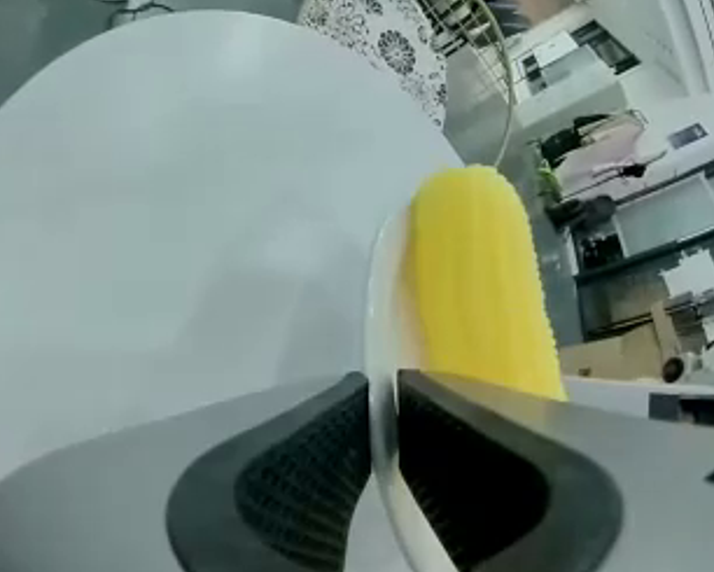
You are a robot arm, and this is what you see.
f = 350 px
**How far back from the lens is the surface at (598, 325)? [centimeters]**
353 centimeters

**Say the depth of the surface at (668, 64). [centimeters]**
335 centimeters

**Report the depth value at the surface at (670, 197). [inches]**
134 inches

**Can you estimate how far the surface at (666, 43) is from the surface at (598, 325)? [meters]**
4.03 meters

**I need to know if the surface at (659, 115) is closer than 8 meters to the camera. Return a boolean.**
true

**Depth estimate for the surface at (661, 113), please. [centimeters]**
347 centimeters

